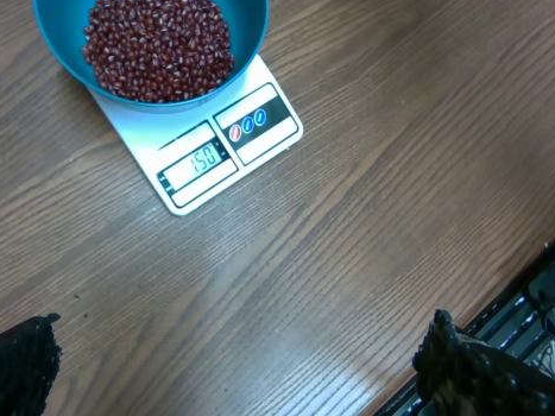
The end effector points straight at the blue bowl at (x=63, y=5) after shifting 0.141 m to the left and 0.079 m up.
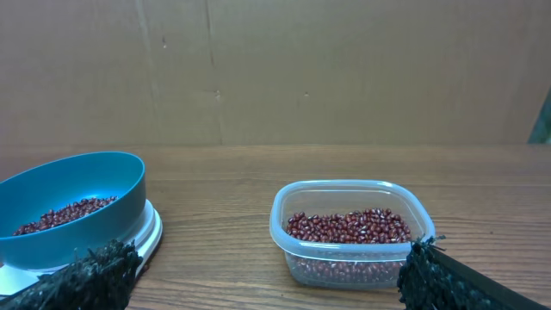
The end effector points straight at the white scale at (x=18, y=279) after shifting 0.269 m to the left and 0.171 m down.
